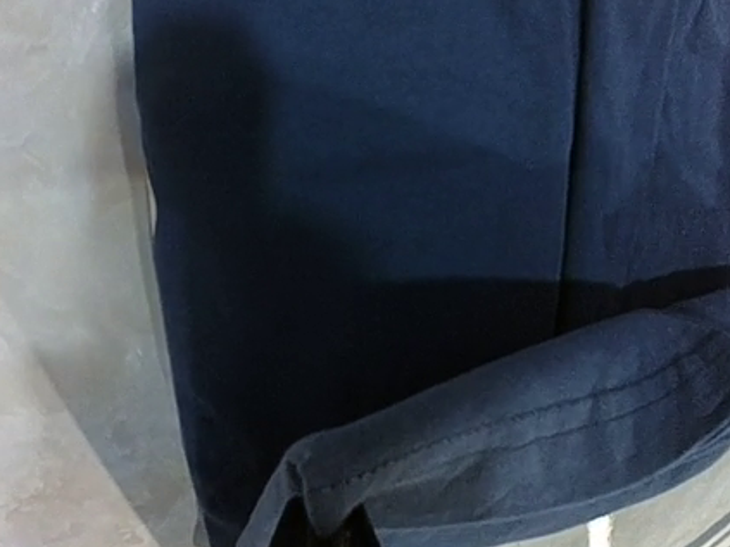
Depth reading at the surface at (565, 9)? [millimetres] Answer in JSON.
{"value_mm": 162}

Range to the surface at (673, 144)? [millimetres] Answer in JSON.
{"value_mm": 196}

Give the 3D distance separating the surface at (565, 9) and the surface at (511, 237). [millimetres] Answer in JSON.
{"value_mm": 74}

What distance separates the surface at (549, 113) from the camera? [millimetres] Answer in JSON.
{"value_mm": 171}

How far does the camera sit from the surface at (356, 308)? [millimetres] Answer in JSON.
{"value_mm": 174}

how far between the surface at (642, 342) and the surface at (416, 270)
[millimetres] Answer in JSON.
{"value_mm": 86}

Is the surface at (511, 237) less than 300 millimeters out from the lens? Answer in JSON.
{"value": true}

